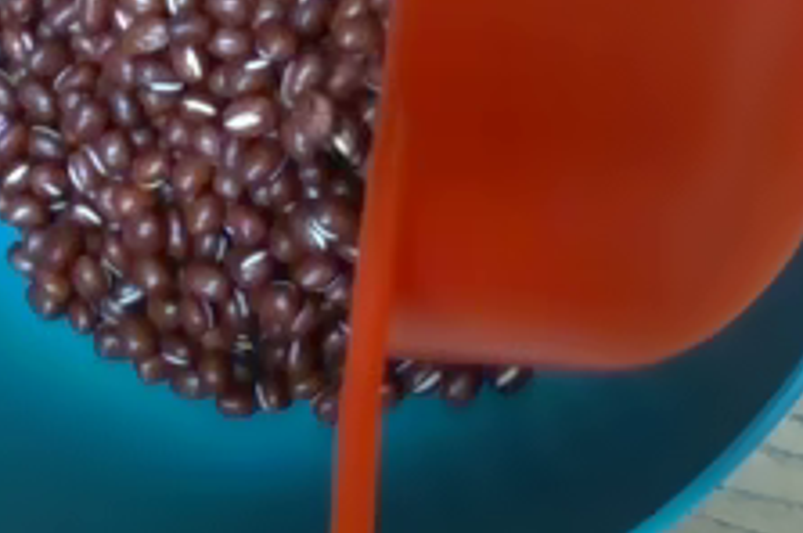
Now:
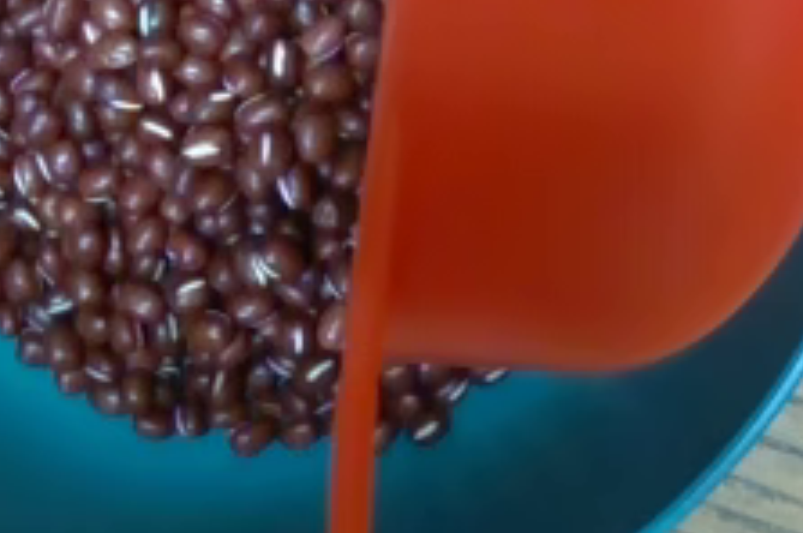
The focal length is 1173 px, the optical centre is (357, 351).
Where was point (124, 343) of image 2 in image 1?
[196, 325]
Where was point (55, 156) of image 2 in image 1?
[106, 148]
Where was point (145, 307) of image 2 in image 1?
[212, 287]
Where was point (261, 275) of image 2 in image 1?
[319, 239]
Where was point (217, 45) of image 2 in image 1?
[247, 13]
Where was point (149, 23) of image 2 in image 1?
[177, 1]
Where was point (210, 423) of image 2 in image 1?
[292, 394]
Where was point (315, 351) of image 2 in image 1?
hidden
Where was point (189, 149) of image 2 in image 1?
[232, 122]
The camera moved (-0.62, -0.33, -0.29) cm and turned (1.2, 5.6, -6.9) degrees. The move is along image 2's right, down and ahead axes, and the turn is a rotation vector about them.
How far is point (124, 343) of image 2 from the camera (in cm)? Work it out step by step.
In image 1: (196, 325)
Lens distortion: small
With the camera's turn undone = (196, 325) rotated by (-1.2, -5.6, 6.9) degrees = (81, 323)
Parallax in x = 81 - 124 = -43 px
Pixels from centre = 81 - 357 = -276 px
Depth = (focal length * move right - pixels from centre * move ahead) / parallax = (1173 * (-0.62) - (-276) * (-0.29)) / (-43) = (-727.26 - 80.04) / (-43) = -807.3 / (-43) = 18.8 cm
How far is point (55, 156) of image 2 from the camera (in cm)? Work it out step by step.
In image 1: (106, 148)
Lens distortion: small
With the camera's turn undone = (106, 148) rotated by (-1.2, -5.6, 6.9) degrees = (10, 132)
Parallax in x = 10 - 55 = -45 px
Pixels from centre = 10 - 357 = -347 px
Depth = (focal length * move right - pixels from centre * move ahead) / parallax = (1173 * (-0.62) - (-347) * (-0.29)) / (-45) = (-727.26 - 100.63) / (-45) = -827.89 / (-45) = 18.4 cm
